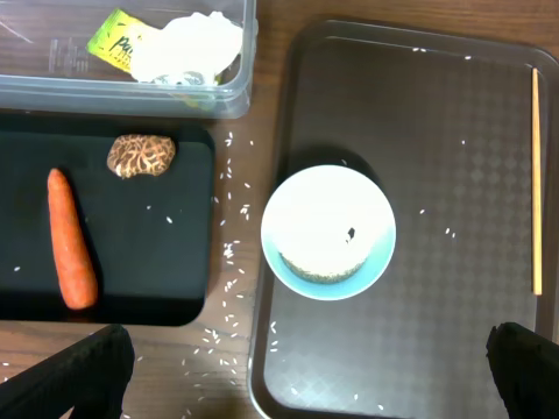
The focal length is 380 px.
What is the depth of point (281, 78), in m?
0.394
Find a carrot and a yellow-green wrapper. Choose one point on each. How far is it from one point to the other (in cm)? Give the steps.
Carrot: pixel (71, 238), depth ≈ 35.0 cm
Yellow-green wrapper: pixel (115, 38), depth ≈ 37.2 cm
Difference across the image ≈ 19.8 cm
Depth difference = 37.2 - 35.0 = 2.2 cm
Straight-line distance = √(difference across the image² + depth difference²) = √(19.8² + 2.2²) = 19.9 cm
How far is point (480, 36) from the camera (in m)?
0.409
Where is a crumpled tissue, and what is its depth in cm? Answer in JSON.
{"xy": [199, 45], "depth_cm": 36.6}
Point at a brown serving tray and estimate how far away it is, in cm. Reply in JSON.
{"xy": [461, 129], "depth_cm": 39.7}
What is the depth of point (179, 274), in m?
0.373
